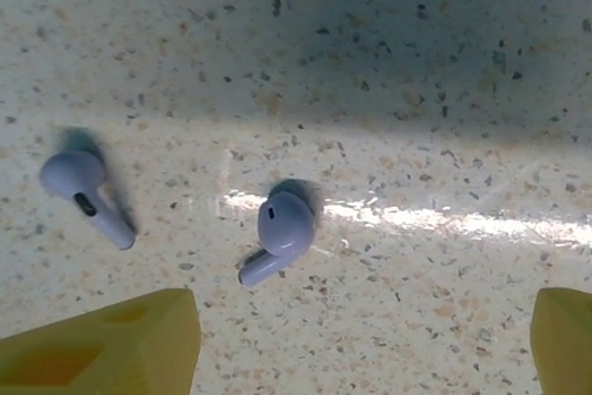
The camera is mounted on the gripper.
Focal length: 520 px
To grasp the earbud at (286, 220), the jaws have to slide left.
Measured along the approach axis, the fingertips are short of the earbud at (286, 220) by 1.6 inches.
